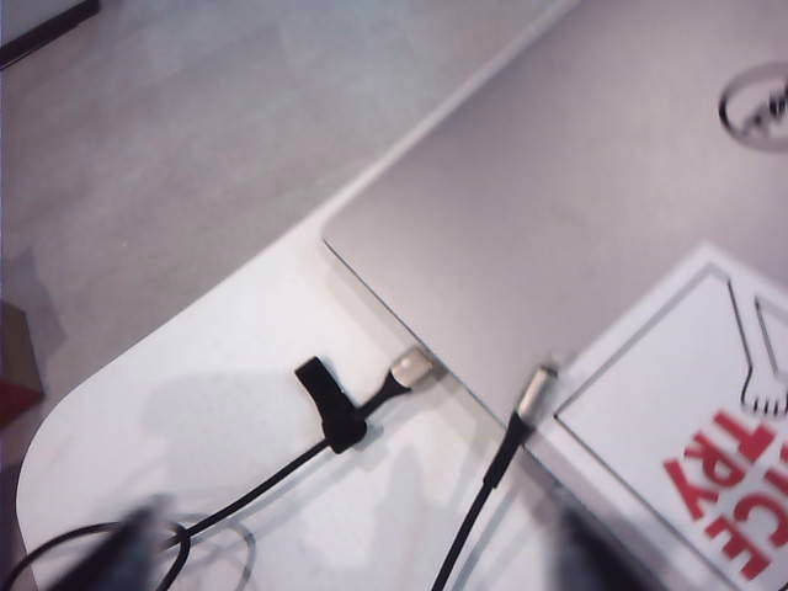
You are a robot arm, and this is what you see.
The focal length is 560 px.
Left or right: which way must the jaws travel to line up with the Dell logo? right
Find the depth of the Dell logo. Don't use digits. two hundred nineteen millimetres
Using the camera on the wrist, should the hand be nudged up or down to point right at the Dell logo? up
